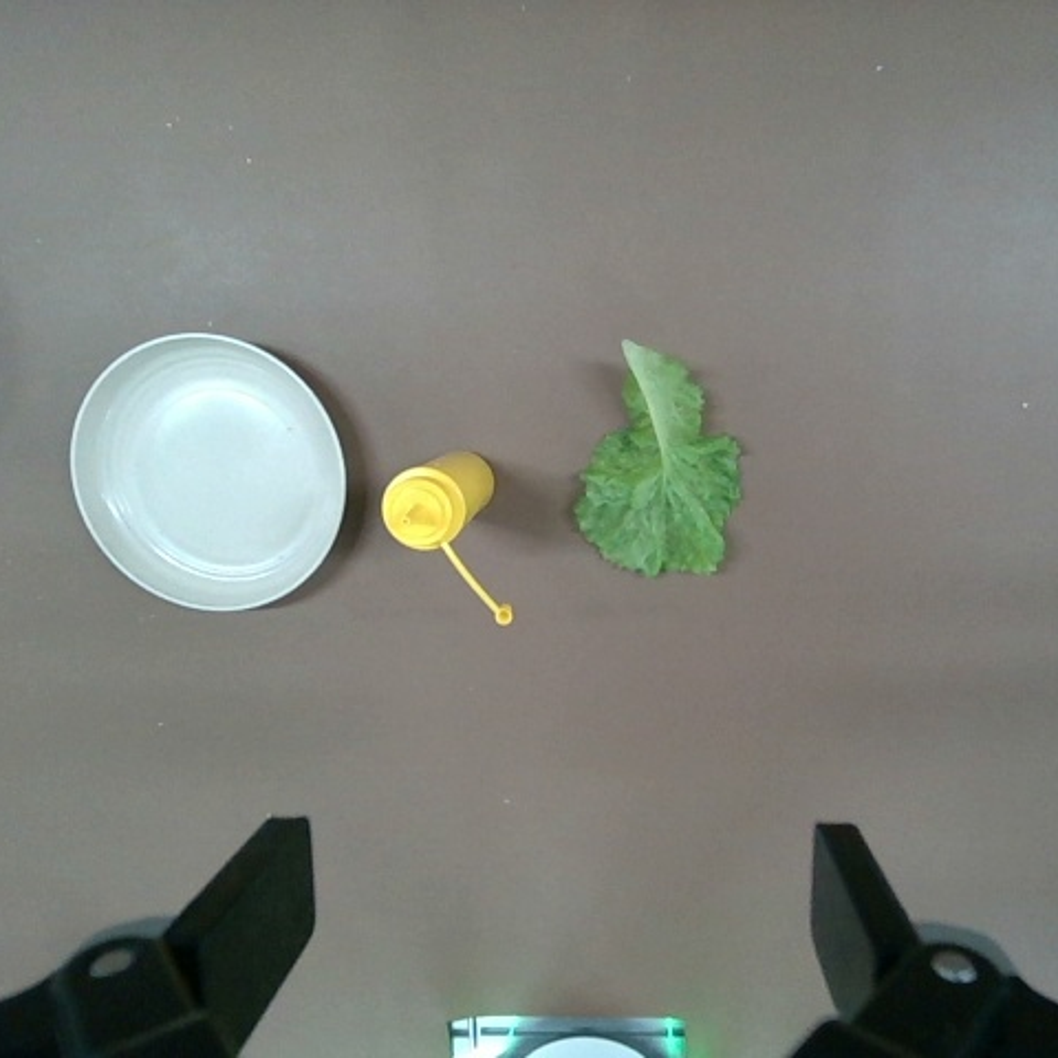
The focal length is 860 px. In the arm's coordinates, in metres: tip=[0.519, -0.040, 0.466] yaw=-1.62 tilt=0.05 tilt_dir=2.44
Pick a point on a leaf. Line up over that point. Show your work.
Leaf: at (657, 501)
Going straight down, the gripper lands at: (626, 514)
Error right in the image: about 0.023 m
Error up in the image: about 0.010 m
Image right, in the arm's axes = (cos(yaw), sin(yaw)) = (cos(-1.62), sin(-1.62)) = (-0.049, -0.999)
Image up, in the arm's axes = (-sin(yaw), cos(yaw)) = (0.999, -0.049)
Move = error right * image right + error up * image up = 0.023 * (-0.049, -0.999) + 0.010 * (0.999, -0.049) = (0.009, -0.023) m
Target = tip + move = (0.519, -0.040) + (0.009, -0.023) = (0.528, -0.063) m
Distance to move = sqrt(0.009^2 + (-0.023)^2) = 0.025 m
Lined up before moving (within 0.02 m)? 0.025 >= 0.02, so no
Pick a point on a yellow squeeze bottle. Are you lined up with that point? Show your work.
Yellow squeeze bottle: at (433, 501)
Going straight down, the gripper lands at: (626, 514)
Error right in the image: about -0.103 m
Error up in the image: about 0.028 m
Image right, in the arm's axes = (cos(yaw), sin(yaw)) = (cos(-1.62), sin(-1.62)) = (-0.049, -0.999)
Image up, in the arm's axes = (-sin(yaw), cos(yaw)) = (0.999, -0.049)
Move = error right * image right + error up * image up = -0.103 * (-0.049, -0.999) + 0.028 * (0.999, -0.049) = (0.033, 0.102) m
Target = tip + move = (0.519, -0.040) + (0.033, 0.102) = (0.552, 0.062) m
Distance to move = sqrt(0.033^2 + 0.102^2) = 0.107 m
Lined up (within 0.02 m)? 0.107 >= 0.02, so no
